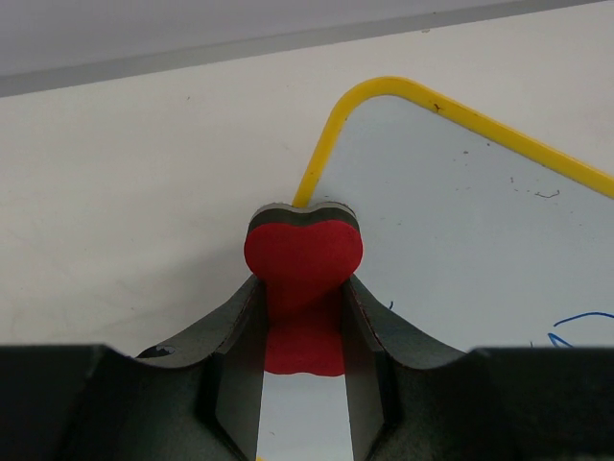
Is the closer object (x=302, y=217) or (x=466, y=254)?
(x=302, y=217)

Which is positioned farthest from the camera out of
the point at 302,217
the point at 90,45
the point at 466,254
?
the point at 90,45

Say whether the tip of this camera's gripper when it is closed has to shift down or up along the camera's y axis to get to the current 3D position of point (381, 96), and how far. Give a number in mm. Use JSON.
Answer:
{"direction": "up", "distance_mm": 69}

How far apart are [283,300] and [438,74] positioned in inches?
11.97

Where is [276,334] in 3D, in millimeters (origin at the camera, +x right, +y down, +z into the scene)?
(-12, 37, 142)

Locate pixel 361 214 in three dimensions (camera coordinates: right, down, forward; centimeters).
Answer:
(2.2, -0.9, 15.7)

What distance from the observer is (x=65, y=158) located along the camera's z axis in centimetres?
26.9

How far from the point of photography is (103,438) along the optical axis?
0.04 meters

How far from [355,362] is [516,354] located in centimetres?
7.8

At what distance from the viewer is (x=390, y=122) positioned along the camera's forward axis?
0.468 feet

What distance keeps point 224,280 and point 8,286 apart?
0.14 m

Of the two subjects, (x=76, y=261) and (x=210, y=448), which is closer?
(x=210, y=448)

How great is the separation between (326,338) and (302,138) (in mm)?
198

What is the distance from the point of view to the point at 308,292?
0.432 ft

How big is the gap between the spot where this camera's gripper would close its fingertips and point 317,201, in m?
0.03

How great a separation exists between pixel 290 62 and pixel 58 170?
201mm

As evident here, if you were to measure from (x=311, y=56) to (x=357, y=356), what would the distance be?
0.976ft

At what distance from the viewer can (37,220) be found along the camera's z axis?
0.832ft

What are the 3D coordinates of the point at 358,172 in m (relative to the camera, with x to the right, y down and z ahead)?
(0.020, -0.026, 0.151)

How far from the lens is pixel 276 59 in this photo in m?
0.32

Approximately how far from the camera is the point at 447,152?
0.14 meters

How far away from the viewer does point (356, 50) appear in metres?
0.34

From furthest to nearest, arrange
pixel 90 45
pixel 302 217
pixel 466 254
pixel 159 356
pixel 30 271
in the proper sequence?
1. pixel 90 45
2. pixel 30 271
3. pixel 466 254
4. pixel 302 217
5. pixel 159 356

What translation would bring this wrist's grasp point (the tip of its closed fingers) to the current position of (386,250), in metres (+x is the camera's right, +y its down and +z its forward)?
(0.035, -0.011, 0.014)

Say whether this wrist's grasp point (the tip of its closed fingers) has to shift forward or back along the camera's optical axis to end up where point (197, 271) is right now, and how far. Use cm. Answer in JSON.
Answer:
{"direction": "forward", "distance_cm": 10.8}

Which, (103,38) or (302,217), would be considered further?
(103,38)

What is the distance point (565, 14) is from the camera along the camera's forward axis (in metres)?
0.40
